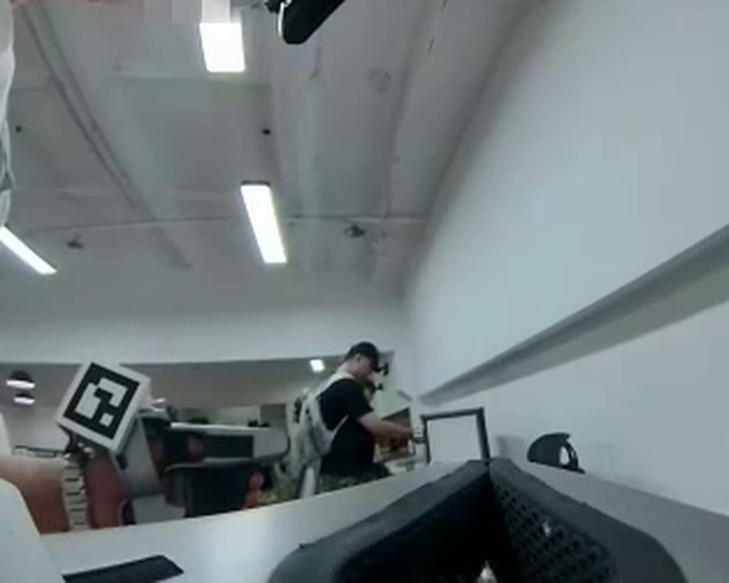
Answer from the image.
Query: Could you check if pixel (377, 221) is closer to the camera than 1.6 m? Yes or no?
Result: No.
Query: Is pixel (323, 358) more distant from the camera than 9.2 m? Yes or no?
Result: No.
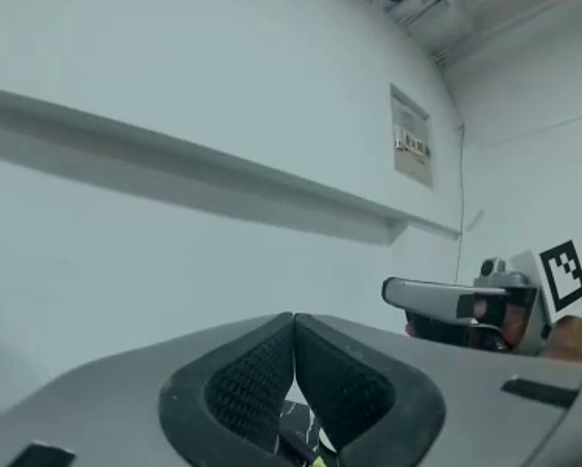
Query: Could you check if pixel (109, 145) is closer to the camera than 0.3 m? Yes or no?
Result: No.
Query: Is pixel (464, 45) more distant from the camera than 0.9 m? Yes or no?
Result: Yes.
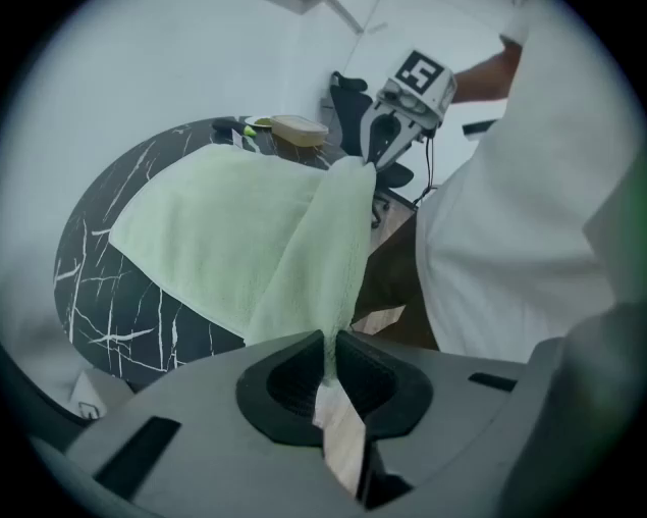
Query: Could you check if pixel (391, 303) is closer to the camera than 0.23 m? Yes or no?
Result: No.
Query: Is pixel (337, 353) more distant from the camera than 0.24 m? Yes or no?
Result: No.
